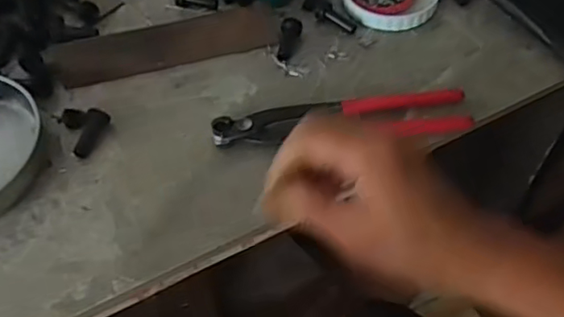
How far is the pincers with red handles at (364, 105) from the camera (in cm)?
44.1
